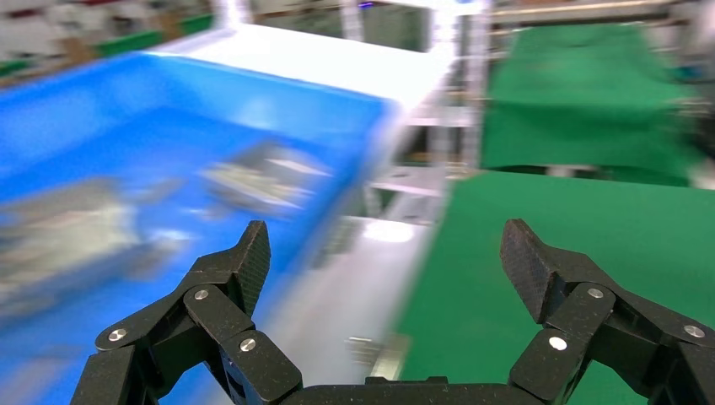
What's farther from the viewpoint: pixel (112, 365) or pixel (185, 300)? -> pixel (185, 300)
Checking: how far is pixel (206, 305) from my camera right now, in inches? Number only. -> 4.0
Pixel (206, 305) is how far from pixel (112, 365), in inches? Number only. -> 1.0
